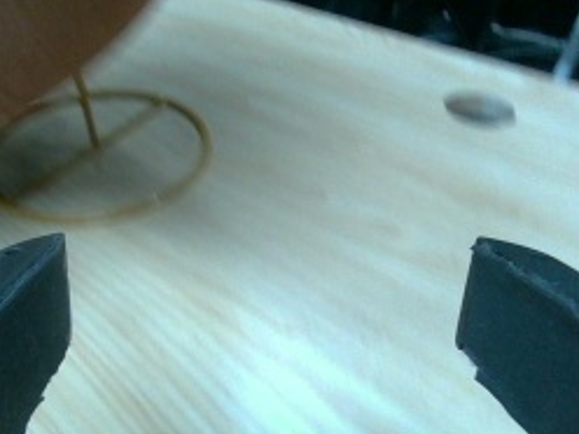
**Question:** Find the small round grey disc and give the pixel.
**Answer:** [477, 108]

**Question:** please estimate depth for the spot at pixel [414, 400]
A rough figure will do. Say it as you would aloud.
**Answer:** Twenty-two centimetres.

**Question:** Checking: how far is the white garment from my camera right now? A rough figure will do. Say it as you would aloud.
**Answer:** Not in view.

